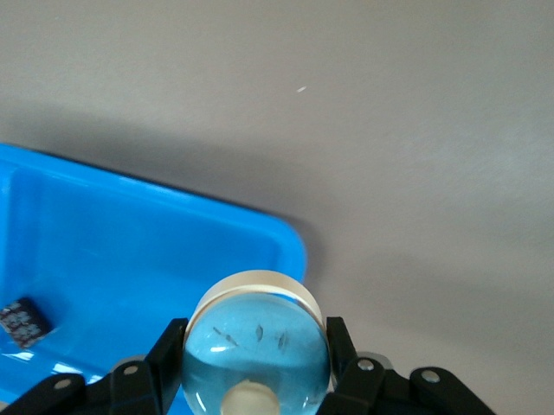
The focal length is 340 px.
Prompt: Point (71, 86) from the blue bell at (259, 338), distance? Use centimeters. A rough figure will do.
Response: 31cm

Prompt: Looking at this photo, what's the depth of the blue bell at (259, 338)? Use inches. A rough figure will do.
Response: 4in

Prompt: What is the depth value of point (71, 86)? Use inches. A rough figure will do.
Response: 12in

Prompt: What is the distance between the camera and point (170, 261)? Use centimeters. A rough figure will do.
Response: 32cm

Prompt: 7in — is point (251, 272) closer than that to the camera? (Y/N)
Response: Y

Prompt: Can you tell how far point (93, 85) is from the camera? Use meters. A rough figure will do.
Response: 0.30m

